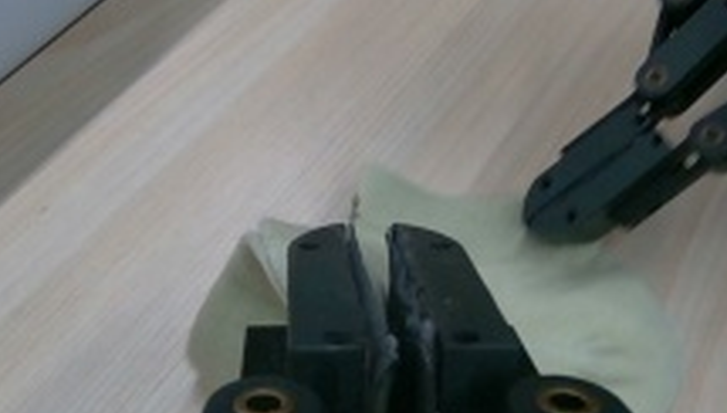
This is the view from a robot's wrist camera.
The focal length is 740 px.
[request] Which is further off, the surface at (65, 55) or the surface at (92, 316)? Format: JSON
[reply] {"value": "surface at (65, 55)"}
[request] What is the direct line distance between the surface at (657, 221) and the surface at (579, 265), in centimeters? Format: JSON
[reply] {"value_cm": 3.3}
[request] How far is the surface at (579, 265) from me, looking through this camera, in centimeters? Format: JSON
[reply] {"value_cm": 21.3}
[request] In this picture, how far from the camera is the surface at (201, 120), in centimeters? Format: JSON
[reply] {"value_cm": 22.4}
